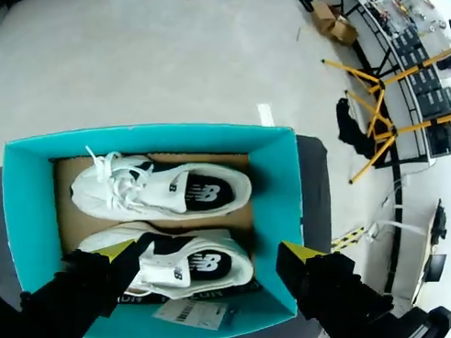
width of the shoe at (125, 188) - 8 cm
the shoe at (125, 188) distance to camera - 25 cm
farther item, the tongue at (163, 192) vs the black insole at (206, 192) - the black insole
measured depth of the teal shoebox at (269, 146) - 30 cm
